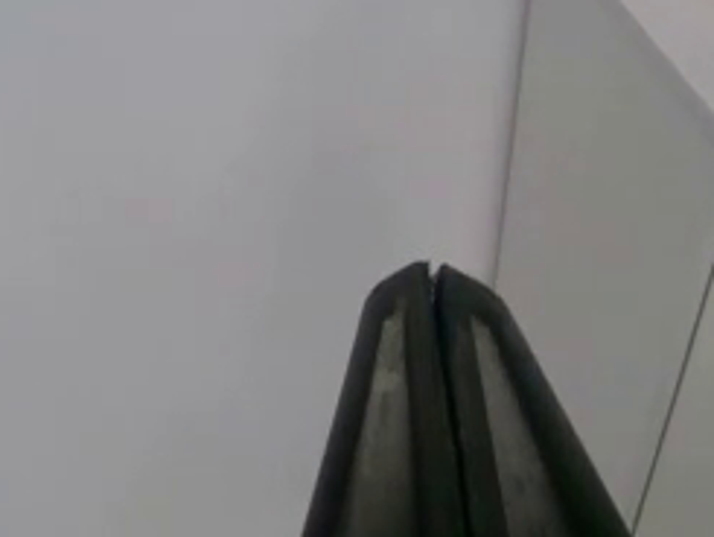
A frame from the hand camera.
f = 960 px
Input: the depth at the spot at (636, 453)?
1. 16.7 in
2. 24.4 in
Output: 1
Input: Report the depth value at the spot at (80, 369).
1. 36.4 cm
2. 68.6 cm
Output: 2
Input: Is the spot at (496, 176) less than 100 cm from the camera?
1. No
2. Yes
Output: 2
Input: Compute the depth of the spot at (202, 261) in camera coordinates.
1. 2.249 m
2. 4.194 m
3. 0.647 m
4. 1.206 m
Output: 3
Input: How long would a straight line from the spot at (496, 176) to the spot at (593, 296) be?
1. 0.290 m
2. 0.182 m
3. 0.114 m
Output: 2
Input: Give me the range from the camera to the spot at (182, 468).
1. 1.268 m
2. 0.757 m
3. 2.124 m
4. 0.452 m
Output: 2
